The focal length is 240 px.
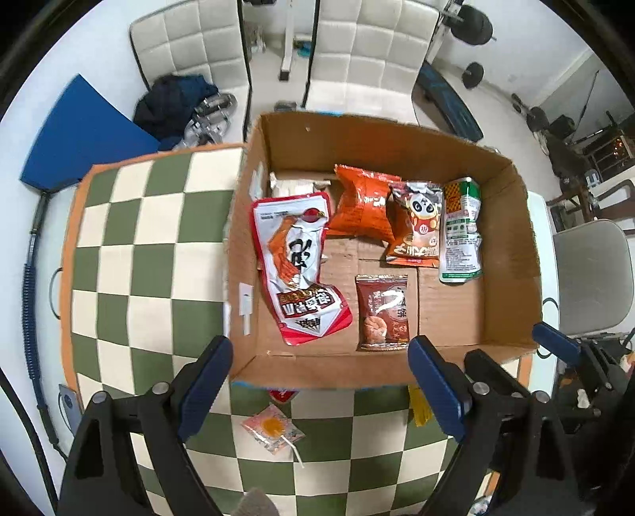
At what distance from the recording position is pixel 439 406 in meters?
0.075

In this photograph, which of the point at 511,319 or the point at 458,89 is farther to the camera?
the point at 458,89

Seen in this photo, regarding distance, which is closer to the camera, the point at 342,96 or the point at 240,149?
the point at 240,149

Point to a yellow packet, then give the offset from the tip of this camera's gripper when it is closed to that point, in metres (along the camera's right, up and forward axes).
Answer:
[420,405], offset (0.131, -0.140, 0.129)

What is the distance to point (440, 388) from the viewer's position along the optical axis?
7.7cm

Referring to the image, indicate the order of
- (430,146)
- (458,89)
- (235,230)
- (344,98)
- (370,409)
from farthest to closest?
1. (458,89)
2. (344,98)
3. (370,409)
4. (430,146)
5. (235,230)

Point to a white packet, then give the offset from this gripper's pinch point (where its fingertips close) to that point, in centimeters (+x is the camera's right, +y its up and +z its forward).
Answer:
(293, 185), offset (-2.9, 13.2, 13.8)

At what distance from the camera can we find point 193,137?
618 mm

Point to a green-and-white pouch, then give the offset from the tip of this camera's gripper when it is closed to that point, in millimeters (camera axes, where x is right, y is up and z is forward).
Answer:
(460, 233), offset (188, 82, 151)

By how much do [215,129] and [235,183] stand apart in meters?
0.505

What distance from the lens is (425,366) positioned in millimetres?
91

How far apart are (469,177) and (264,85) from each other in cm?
146.7

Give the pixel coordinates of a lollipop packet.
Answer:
(273, 430)

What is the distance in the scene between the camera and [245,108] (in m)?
0.663

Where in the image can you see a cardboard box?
(511, 254)

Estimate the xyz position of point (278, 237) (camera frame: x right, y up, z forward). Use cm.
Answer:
(-4.1, 3.2, 24.4)

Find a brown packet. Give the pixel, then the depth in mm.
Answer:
[381,313], 277 mm

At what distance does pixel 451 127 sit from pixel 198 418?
1.636 m

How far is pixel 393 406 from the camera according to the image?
279mm

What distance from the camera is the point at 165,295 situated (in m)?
0.274

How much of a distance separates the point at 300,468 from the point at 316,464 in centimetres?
2.3

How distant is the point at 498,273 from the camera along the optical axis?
0.278 meters

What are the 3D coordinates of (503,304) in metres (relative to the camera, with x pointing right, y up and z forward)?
(0.254, -0.049, 0.263)
